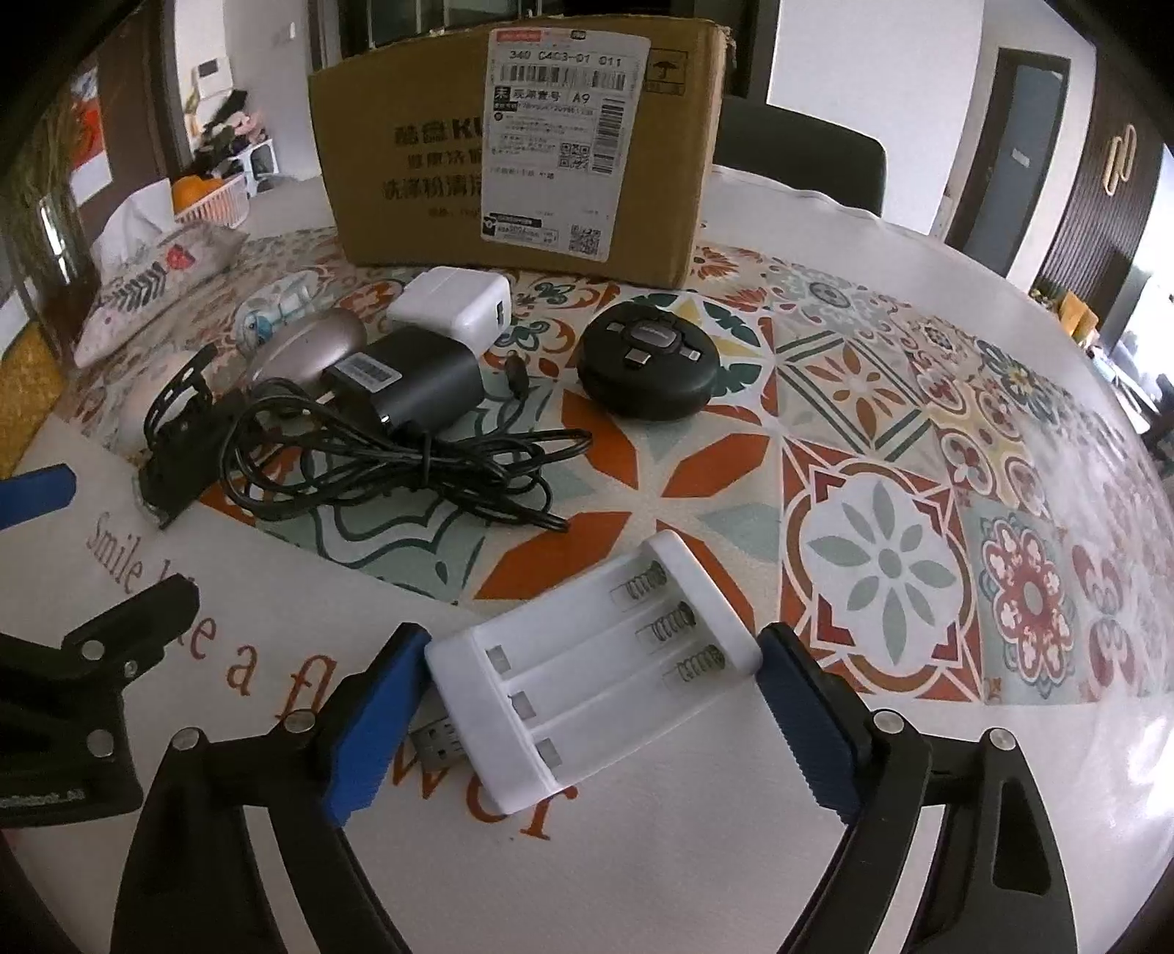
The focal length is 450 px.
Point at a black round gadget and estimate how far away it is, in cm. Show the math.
Position in the image: (646, 362)
Endpoints: (580, 344), (713, 383)
Size in pixels = sqrt((713 - 580)^2 + (383 - 344)^2) = 139 px
Real size: about 5.1 cm
Distance from the camera = focal length * real size / size in pixels = 450 * 5.1 / 139 = 16.5 cm
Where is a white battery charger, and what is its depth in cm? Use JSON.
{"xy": [556, 687], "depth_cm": 10.4}
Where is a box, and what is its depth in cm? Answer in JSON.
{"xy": [389, 173], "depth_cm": 18.7}
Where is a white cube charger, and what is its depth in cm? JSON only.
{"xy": [454, 303], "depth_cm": 16.7}
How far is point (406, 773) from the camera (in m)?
0.10
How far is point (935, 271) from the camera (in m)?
0.33
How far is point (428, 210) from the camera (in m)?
0.21
